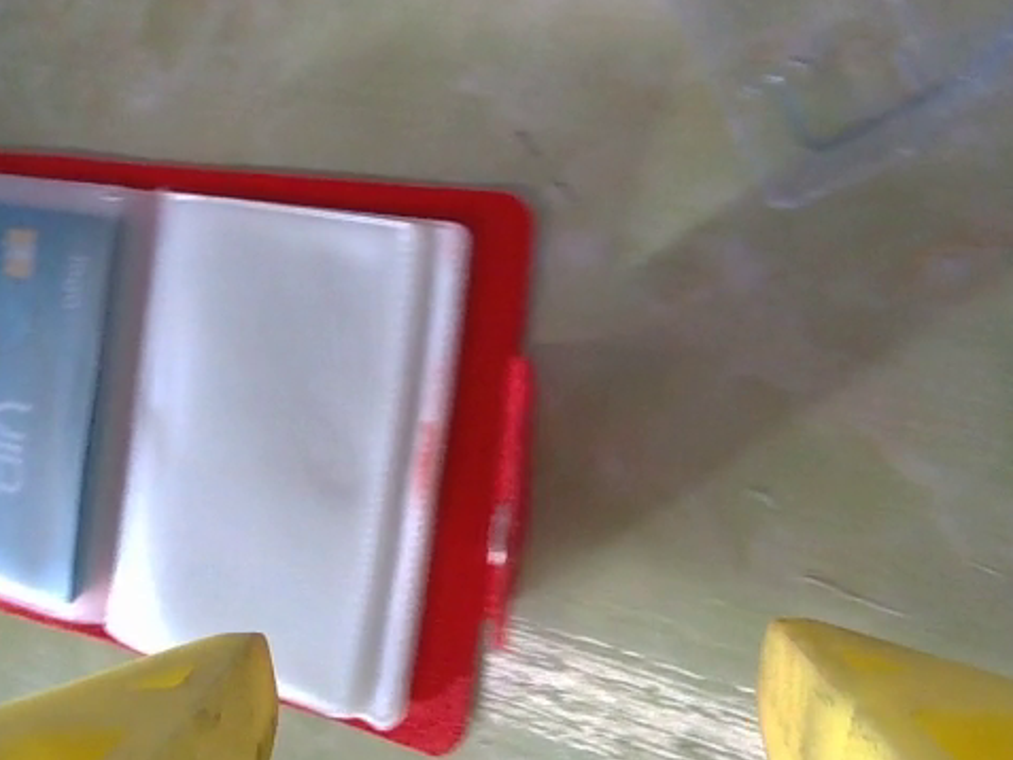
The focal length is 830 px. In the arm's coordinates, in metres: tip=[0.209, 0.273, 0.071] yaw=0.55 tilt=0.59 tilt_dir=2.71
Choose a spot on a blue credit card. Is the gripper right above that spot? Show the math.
Blue credit card: pixel (18, 387)
Spot straight below the gripper: (630, 559)
Error right in the image ≈ -0.134 m
Error up in the image ≈ 0.034 m
Image right, in the arm's axes = (cos(yaw), sin(yaw)) = (cos(0.55), sin(0.55)) = (0.853, 0.523)
Image up, in the arm's axes = (-sin(yaw), cos(yaw)) = (-0.523, 0.853)
Move = error right * image right + error up * image up = -0.134 * (0.853, 0.523) + 0.034 * (-0.523, 0.853) = (-0.132, -0.041) m
Target = tip + move = (0.209, 0.273) + (-0.132, -0.041) = (0.077, 0.232) m
Length of the move = sqrt((-0.132)^2 + (-0.041)^2) = 0.138 m
Lined up (within 0.02 m)? 0.138 >= 0.02, so no
